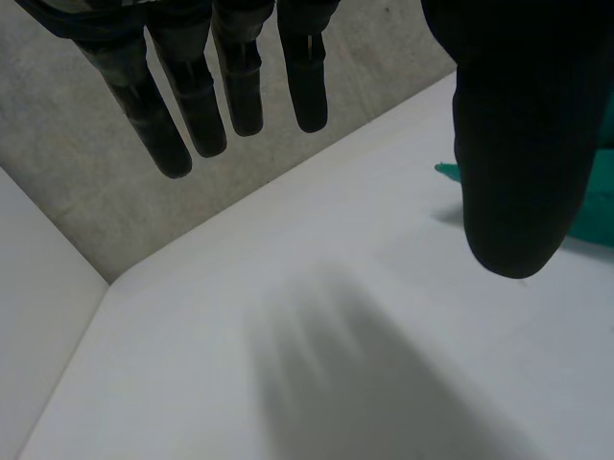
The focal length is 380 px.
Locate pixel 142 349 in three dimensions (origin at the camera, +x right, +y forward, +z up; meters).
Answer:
(-0.169, 0.383, -0.119)

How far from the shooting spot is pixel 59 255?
57.2 centimetres

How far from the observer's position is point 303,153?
68.4cm

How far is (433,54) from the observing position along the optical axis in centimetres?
68.6

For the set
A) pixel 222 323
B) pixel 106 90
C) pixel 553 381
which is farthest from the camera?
pixel 106 90

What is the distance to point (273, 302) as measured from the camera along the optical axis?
33.0 centimetres

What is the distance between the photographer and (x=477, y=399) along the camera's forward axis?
0.570 ft

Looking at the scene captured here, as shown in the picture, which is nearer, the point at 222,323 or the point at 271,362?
the point at 271,362

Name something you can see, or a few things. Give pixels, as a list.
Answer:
- towel (600, 216)

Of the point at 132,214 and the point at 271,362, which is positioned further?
the point at 132,214

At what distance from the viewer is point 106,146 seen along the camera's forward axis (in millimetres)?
603

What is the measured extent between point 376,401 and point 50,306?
1.547ft

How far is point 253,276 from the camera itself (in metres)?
0.392

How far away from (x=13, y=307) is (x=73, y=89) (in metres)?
0.334

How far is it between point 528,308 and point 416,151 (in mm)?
294

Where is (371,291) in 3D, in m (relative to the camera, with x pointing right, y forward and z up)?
(0.047, 0.277, -0.043)

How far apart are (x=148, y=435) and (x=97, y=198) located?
475 millimetres

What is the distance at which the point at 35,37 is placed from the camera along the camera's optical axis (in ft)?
1.757
